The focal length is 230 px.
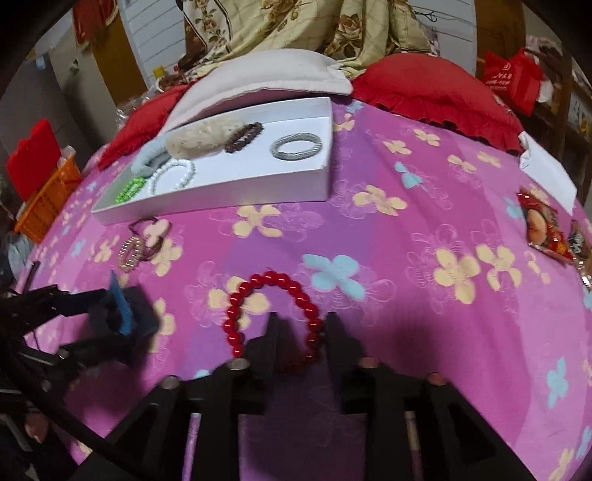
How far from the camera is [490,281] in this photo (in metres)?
0.117

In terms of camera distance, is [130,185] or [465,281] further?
[130,185]

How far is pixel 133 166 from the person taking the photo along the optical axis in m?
0.264

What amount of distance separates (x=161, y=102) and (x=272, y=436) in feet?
2.282

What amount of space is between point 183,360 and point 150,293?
73 mm

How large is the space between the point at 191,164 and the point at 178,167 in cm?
3.3

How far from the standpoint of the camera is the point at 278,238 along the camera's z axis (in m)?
0.169

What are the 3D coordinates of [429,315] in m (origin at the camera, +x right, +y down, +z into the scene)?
(0.077, 0.031, 0.117)

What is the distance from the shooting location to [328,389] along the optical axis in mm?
106

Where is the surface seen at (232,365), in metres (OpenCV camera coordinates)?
(-0.024, 0.038, 0.076)

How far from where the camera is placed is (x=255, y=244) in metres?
0.170

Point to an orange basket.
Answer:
[44,192]

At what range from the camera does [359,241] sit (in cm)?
15.5

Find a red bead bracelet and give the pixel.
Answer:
(273, 315)

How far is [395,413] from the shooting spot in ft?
0.167

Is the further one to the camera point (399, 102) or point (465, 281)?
point (399, 102)

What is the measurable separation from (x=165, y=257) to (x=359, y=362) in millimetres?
182

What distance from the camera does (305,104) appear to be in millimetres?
280

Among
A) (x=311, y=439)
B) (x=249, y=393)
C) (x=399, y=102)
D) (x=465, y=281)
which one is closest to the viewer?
(x=249, y=393)
